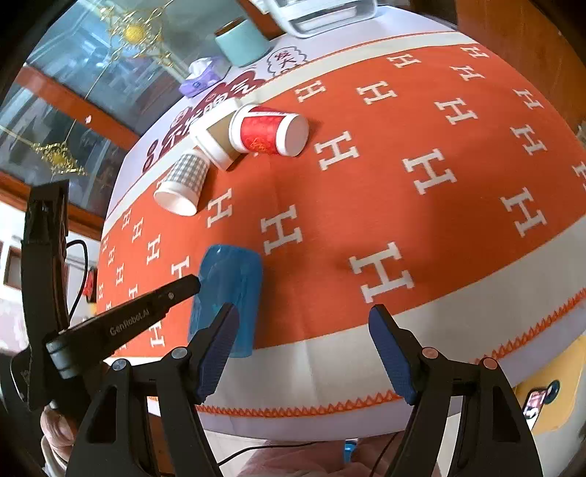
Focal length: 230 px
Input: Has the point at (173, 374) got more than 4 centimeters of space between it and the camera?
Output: yes
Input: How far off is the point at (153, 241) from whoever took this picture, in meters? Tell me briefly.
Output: The point at (153, 241) lies at roughly 0.363 meters from the camera.
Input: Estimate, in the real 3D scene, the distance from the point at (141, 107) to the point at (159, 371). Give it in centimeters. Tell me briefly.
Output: As the crow flies, the point at (141, 107) to the point at (159, 371) is 95.6 centimeters.
